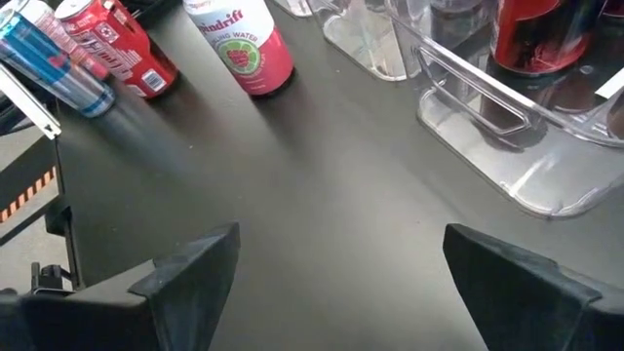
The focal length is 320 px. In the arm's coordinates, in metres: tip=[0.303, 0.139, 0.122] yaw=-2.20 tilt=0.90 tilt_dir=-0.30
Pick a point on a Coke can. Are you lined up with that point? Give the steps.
Coke can: pixel (542, 27)
Spot straight below the gripper: (399, 286)
Gap right in the picture ≈ 0.122 m
Gap up in the picture ≈ 0.154 m
Picture right, in the arm's axes = (cos(yaw), sin(yaw)) = (cos(-2.20), sin(-2.20)) = (-0.589, -0.808)
Picture up, in the arm's axes = (-sin(yaw), cos(yaw)) = (0.808, -0.589)
Move = gap right · picture right + gap up · picture up = 0.122 · (-0.589, -0.808) + 0.154 · (0.808, -0.589) = (0.053, -0.189) m
New position = tip + move = (0.303, 0.139) + (0.053, -0.189) = (0.356, -0.050) m
Distance to move = √(0.053² + (-0.189)²) = 0.196 m
Lined up (within 0.02 m)? 0.196 ≥ 0.02, so no
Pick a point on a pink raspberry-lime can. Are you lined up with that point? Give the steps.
Pink raspberry-lime can: pixel (235, 22)
Spot straight below the gripper: (399, 286)
Gap right in the picture ≈ -0.100 m
Gap up in the picture ≈ 0.212 m
Picture right, in the arm's axes = (cos(yaw), sin(yaw)) = (cos(-2.20), sin(-2.20)) = (-0.589, -0.808)
Picture up, in the arm's axes = (-sin(yaw), cos(yaw)) = (0.808, -0.589)
Move = gap right · picture right + gap up · picture up = -0.100 · (-0.589, -0.808) + 0.212 · (0.808, -0.589) = (0.230, -0.044) m
New position = tip + move = (0.303, 0.139) + (0.230, -0.044) = (0.533, 0.095) m
Distance to move = √(0.230² + (-0.044)²) = 0.234 m
Lined up (within 0.02 m)? 0.234 ≥ 0.02, so no
